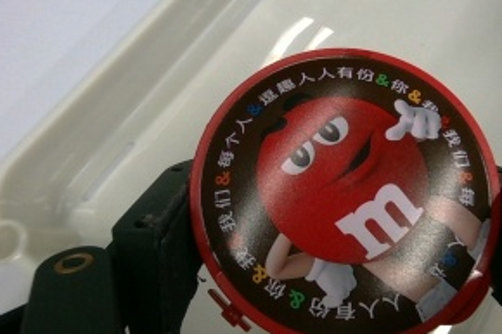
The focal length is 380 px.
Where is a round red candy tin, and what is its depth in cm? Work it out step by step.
Position in the image: (345, 189)
Edge pixels: (191, 200), (495, 200)
Apparent size = 495 - 191 = 304 px
Actual size ≈ 6.2 cm
Distance from the camera = focal length · actual size / apparent size = 380 · 6.2 / 304 = 7.8 cm
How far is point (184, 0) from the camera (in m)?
0.18
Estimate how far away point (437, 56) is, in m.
0.21
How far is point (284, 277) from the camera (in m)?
0.07
